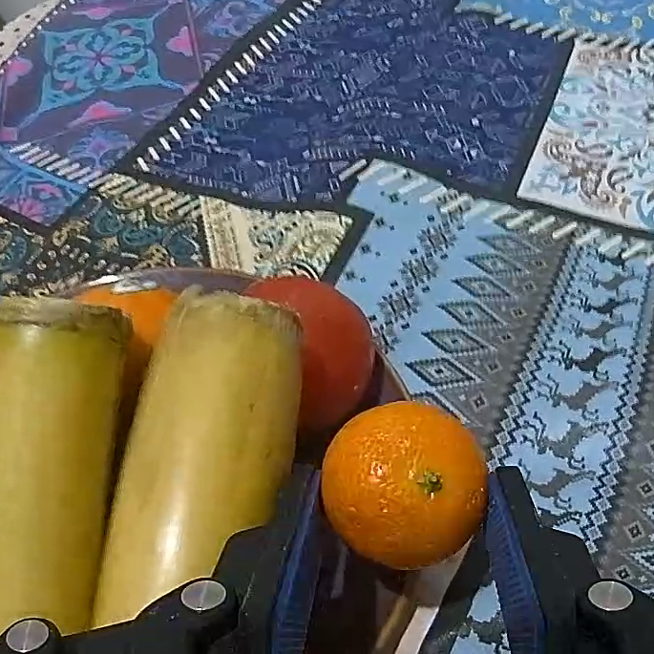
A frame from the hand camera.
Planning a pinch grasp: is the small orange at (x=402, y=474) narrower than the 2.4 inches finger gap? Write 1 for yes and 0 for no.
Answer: 1
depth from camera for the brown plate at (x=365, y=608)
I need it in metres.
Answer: Maybe 0.13 metres.
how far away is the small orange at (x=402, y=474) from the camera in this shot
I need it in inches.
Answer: About 4 inches.
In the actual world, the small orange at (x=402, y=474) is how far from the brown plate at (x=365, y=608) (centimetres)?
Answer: approx 5 centimetres
